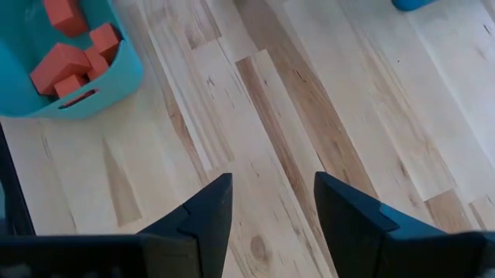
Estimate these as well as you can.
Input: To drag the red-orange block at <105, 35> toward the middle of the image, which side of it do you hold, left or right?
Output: right
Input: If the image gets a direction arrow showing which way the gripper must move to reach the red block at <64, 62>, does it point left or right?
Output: left
